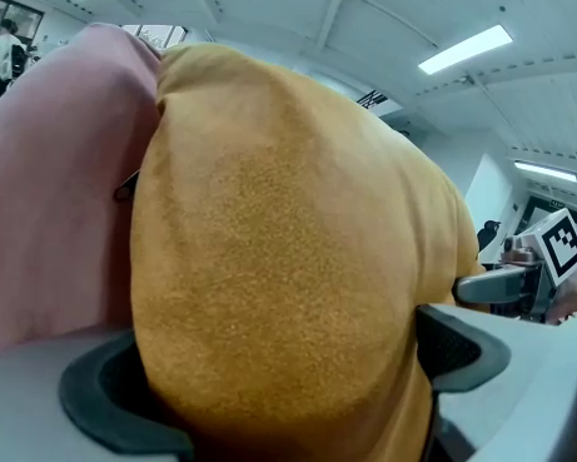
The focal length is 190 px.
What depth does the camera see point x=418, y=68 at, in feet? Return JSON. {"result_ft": 6.3}
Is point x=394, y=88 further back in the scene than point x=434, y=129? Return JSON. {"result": false}
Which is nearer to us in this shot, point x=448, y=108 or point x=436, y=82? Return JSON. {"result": "point x=436, y=82"}
